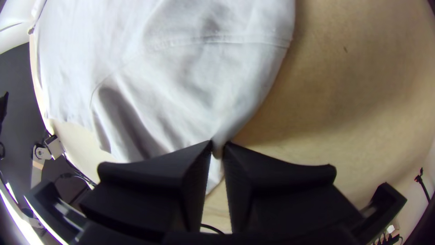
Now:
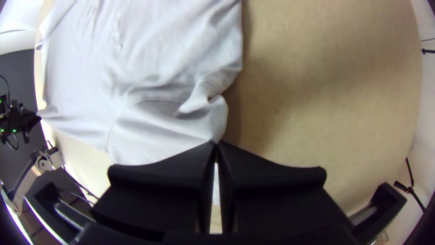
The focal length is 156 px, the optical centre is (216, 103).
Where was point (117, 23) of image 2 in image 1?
out of view
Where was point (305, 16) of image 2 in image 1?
out of view
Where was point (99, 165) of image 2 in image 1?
[93, 149]
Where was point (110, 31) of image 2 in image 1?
out of view
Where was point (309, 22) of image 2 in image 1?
out of view
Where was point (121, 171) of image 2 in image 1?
on the gripper
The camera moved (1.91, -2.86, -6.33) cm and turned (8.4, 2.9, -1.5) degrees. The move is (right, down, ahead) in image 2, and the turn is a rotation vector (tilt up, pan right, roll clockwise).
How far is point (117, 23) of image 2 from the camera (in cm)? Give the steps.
Match in image 1: out of view, so can't triangulate
Depth ~ 15.1 cm
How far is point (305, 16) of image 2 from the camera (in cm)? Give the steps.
Match in image 1: out of view, so can't triangulate
Depth ~ 11.1 cm
